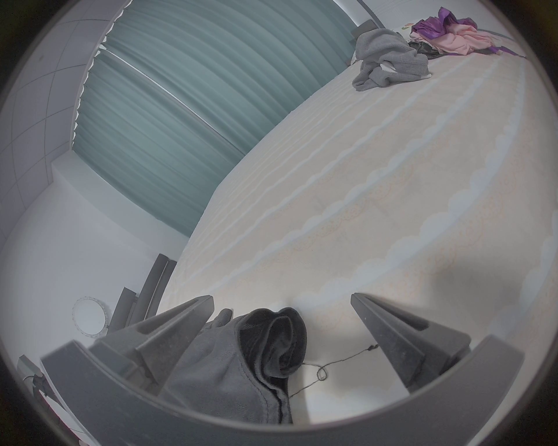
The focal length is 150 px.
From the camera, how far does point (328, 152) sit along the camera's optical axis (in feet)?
0.713

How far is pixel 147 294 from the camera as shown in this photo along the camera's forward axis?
4.441 ft

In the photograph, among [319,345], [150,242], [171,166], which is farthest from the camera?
[150,242]

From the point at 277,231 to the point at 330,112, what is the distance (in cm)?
35.1

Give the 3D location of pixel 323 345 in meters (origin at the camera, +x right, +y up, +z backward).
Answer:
(0.030, -0.082, -0.082)

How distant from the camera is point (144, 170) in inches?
55.64

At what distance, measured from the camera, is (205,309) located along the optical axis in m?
0.081

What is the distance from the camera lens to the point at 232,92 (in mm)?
1028

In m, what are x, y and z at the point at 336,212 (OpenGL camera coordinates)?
(0.057, 0.010, -0.143)

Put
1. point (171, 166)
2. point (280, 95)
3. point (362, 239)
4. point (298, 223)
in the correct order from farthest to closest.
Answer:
point (171, 166) > point (280, 95) > point (298, 223) > point (362, 239)

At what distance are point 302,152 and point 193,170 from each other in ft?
5.375

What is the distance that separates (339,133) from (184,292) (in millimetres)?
514

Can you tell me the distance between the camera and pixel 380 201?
0.112 metres

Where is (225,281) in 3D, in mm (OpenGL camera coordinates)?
(-85, -93, -224)

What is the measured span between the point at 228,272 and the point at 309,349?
7.05 inches

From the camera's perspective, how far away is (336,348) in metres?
0.075

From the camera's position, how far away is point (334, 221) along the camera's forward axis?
137 millimetres

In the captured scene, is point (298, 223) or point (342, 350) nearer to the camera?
point (342, 350)

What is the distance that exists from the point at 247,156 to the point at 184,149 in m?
0.904

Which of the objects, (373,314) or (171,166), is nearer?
(373,314)

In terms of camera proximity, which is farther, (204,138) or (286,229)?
(204,138)

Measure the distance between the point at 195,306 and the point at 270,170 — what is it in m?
0.354

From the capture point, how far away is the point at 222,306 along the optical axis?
0.190 metres
